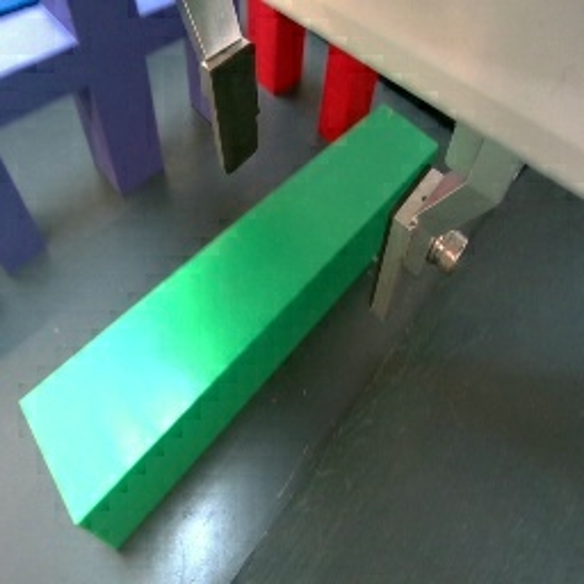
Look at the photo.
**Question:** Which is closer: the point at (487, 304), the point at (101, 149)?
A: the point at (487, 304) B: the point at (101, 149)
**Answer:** A

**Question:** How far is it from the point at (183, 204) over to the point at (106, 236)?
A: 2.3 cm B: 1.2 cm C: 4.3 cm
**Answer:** C

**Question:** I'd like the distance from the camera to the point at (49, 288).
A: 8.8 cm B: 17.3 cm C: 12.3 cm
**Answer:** B

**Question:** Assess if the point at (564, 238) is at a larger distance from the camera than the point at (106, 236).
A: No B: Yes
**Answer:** A

